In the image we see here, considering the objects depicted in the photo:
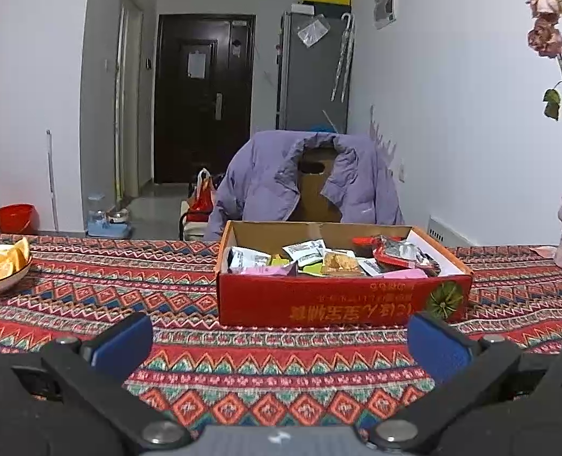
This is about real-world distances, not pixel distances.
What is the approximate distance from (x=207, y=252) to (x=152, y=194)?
3.799 m

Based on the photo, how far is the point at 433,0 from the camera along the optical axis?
60.48 inches

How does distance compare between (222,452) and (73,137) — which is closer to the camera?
(222,452)

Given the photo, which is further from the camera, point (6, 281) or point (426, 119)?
point (426, 119)

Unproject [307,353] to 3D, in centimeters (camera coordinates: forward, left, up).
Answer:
(42.7, -2.9, -13.9)

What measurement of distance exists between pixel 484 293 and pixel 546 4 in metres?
0.516

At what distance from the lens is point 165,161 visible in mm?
4744

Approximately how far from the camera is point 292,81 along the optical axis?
117.14 inches

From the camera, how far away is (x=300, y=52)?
2.907 meters

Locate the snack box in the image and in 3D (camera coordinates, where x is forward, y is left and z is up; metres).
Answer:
(341, 283), at (0.462, -0.070, -0.065)

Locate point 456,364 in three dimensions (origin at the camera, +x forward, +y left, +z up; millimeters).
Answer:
(103, -50, -40)

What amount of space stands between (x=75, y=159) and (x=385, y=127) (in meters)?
2.097

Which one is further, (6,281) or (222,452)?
(6,281)

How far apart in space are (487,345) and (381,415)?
10.94 inches

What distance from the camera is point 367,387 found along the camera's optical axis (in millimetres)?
371

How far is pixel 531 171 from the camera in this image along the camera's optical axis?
0.999 meters

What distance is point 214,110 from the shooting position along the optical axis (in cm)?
464.3

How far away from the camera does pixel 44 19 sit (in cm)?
219.6
